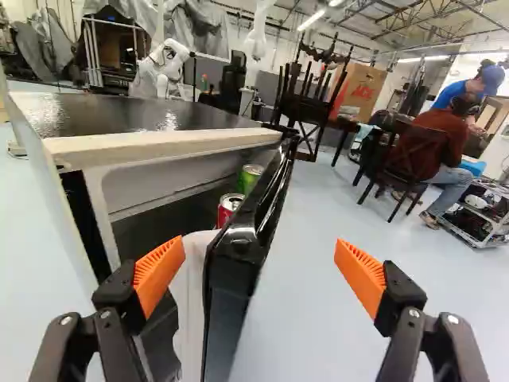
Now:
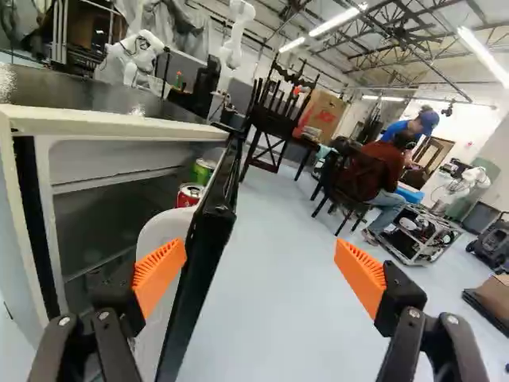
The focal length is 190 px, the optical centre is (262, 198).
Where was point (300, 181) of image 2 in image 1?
[337, 166]
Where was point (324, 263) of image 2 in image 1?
[382, 254]
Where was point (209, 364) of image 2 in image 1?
[285, 367]
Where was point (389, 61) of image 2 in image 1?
[425, 16]
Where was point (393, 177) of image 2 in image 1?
[457, 150]
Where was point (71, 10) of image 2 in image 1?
[99, 34]
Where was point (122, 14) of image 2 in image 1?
[143, 28]
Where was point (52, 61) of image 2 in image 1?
[91, 86]
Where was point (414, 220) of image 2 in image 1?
[483, 196]
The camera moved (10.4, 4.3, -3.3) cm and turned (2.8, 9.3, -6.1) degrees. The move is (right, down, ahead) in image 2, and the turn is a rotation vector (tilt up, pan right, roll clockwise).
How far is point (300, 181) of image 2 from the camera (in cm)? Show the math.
In image 1: (337, 166)
Lens distortion: small
Without the rotation = (337, 166) rotated by (-2.8, -9.3, 6.1) degrees = (305, 183)
Disparity in x = 305 - 300 = 5 px, too small to triangulate
Depth: about 354.3 cm
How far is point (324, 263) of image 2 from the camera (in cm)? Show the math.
In image 1: (382, 254)
Lens distortion: small
Without the rotation = (382, 254) rotated by (-2.8, -9.3, 6.1) degrees = (338, 269)
Disparity in x = 338 - 324 = 14 px
Pixels from centre = 338 - 262 = 76 px
Depth = (focal length * move right - pixels from centre * move ahead) / disparity = (190 * 10.4 - 76 * (-3.3)) / 14 = (1976 - (-250.8)) / 14 = 2226.8 / 14 = 159.1 cm
